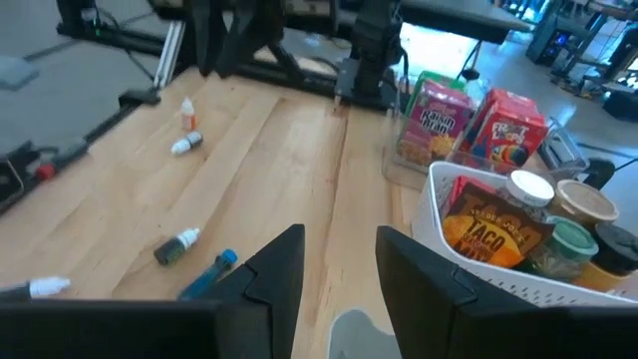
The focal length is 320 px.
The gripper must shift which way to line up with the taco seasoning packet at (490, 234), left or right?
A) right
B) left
A
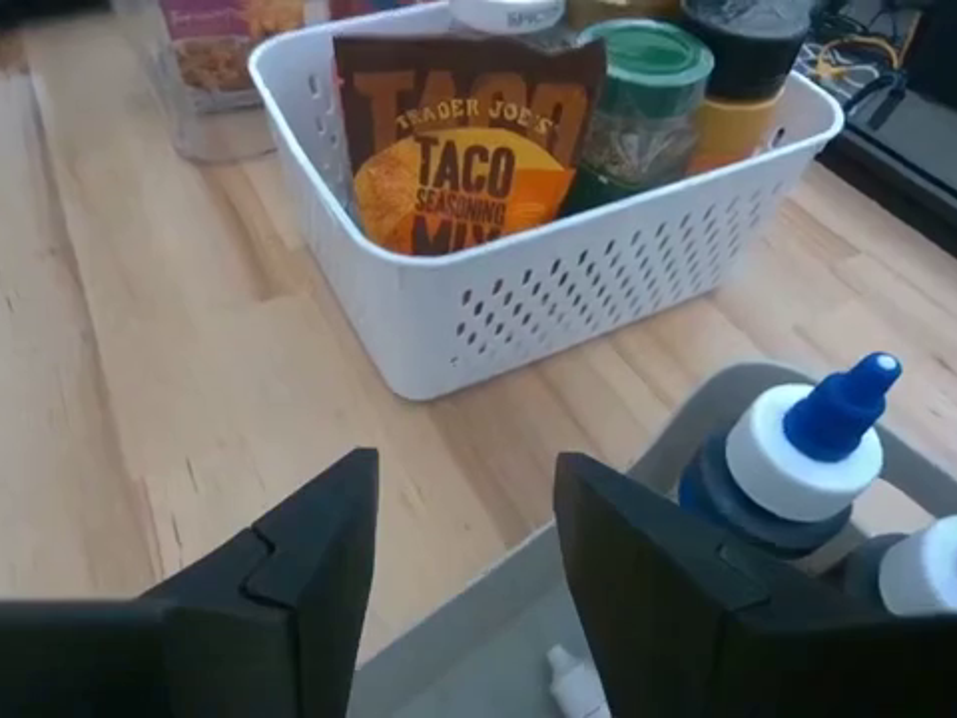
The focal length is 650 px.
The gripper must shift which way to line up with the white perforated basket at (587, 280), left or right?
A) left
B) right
B
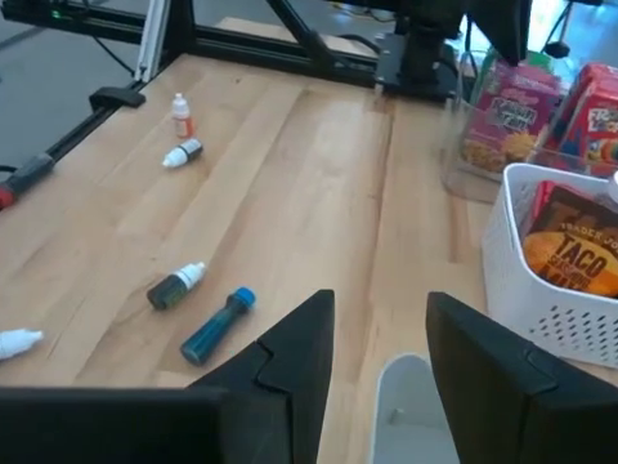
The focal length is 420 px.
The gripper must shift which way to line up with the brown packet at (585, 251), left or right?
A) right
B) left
A
